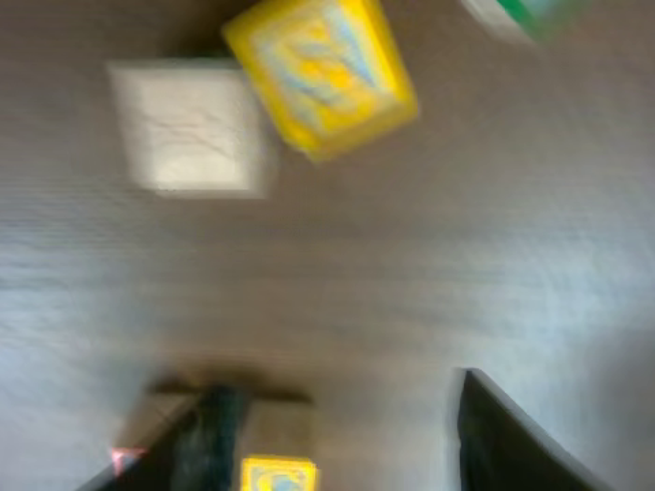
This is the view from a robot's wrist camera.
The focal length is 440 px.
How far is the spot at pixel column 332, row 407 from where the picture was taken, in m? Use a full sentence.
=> The distance from the camera to the spot at pixel column 332, row 407 is 0.198 metres.
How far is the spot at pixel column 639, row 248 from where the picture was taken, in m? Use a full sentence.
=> The distance from the camera to the spot at pixel column 639, row 248 is 0.159 metres.
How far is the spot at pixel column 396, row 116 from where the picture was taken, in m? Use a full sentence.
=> The distance from the camera to the spot at pixel column 396, row 116 is 0.139 metres.
